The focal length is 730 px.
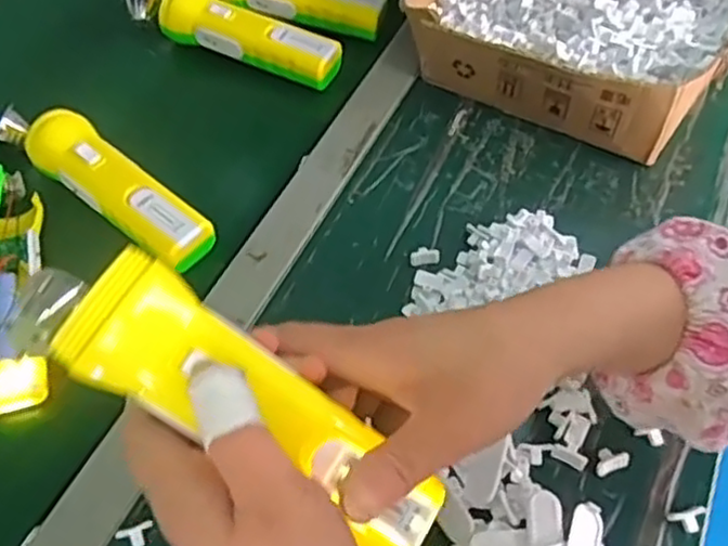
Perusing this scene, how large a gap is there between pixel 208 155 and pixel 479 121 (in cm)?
44.9

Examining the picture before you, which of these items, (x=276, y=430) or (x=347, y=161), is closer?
(x=276, y=430)

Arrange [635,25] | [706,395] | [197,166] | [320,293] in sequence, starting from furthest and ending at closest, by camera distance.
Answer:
1. [197,166]
2. [635,25]
3. [320,293]
4. [706,395]

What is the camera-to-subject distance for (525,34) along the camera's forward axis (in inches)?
23.14

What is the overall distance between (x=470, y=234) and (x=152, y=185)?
0.237 metres

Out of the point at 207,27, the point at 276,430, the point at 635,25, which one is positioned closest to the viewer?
the point at 276,430

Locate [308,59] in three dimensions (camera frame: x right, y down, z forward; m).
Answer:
(-0.048, -0.183, 0.622)

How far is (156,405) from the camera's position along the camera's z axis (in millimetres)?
275

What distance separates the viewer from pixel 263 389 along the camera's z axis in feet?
0.945

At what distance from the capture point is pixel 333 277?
20.41 inches

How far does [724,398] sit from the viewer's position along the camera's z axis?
0.334 m

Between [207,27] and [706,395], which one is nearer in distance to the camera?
[706,395]

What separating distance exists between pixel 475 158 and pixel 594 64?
11.5 centimetres

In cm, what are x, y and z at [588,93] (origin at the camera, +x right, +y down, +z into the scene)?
(16.8, -13.4, 54.3)

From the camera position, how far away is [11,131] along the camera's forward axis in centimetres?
58.8

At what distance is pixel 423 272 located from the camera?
20.04 inches

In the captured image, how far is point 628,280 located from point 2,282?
1.285 ft

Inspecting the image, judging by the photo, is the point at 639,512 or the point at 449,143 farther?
the point at 449,143

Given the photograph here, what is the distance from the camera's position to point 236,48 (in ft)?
2.123

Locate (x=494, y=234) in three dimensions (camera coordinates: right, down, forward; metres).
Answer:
(0.094, -0.028, 0.529)

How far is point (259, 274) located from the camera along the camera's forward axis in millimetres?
530

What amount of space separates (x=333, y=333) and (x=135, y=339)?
3.34 inches

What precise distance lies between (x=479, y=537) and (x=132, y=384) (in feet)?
0.738
